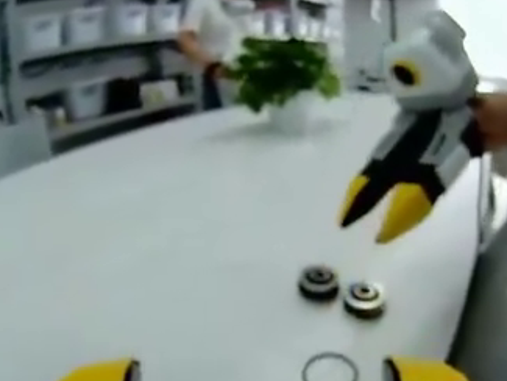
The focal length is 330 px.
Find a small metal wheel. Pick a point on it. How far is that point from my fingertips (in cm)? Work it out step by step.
Where the fingertips would meet: at (263, 362), depth ≈ 11.6 cm
Small metal wheel: at (317, 280), depth ≈ 32.3 cm
Forward = object depth − fingertip depth = 32.3 − 11.6 = 20.7 cm
Right of the fingertips ≈ 6.0 cm
Down from the fingertips ≈ 1.5 cm
Total distance = √(forward² + right² + down²) = √(20.7² + 6.0² + 1.5²) = 21.6 cm
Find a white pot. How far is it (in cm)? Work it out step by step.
Location: (290, 119)
Edge pixels: (269, 113), (312, 113)
Size in the image = 312 − 269 = 43 px
Actual size ≈ 13.3 cm
Distance from the camera = focal length × actual size / size in the image = 330 × 13.3 / 43 = 102.1 cm
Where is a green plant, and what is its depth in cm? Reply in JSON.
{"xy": [272, 69], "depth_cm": 88.1}
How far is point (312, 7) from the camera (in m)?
3.723
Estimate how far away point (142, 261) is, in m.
0.406
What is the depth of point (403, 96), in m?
0.258
